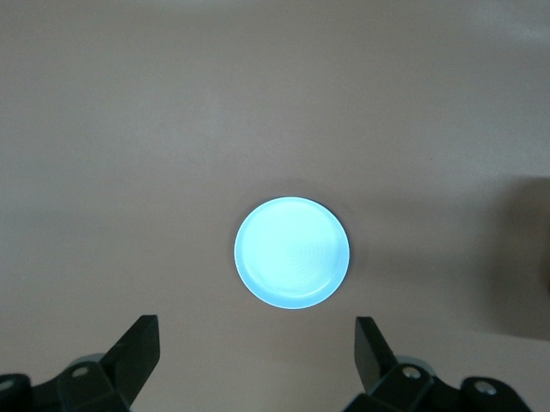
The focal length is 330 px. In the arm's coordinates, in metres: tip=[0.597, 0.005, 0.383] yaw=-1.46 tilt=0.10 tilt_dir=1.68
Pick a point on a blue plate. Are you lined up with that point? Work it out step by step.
Blue plate: pixel (290, 242)
Spot straight below the gripper: (294, 226)
Error right in the picture ≈ -0.007 m
Error up in the picture ≈ -0.026 m
Picture right, in the arm's axes = (cos(yaw), sin(yaw)) = (cos(-1.46), sin(-1.46)) = (0.111, -0.994)
Picture up, in the arm's axes = (-sin(yaw), cos(yaw)) = (0.994, 0.111)
Move = error right × picture right + error up × picture up = -0.007 × (0.111, -0.994) + (-0.026) × (0.994, 0.111) = (-0.027, 0.004) m
Target = tip + move = (0.597, 0.005) + (-0.027, 0.004) = (0.570, 0.009) m
Distance to move = √((-0.027)² + 0.004²) = 0.027 m
Lined up (within 0.02 m)? 0.027 ≥ 0.02, so no
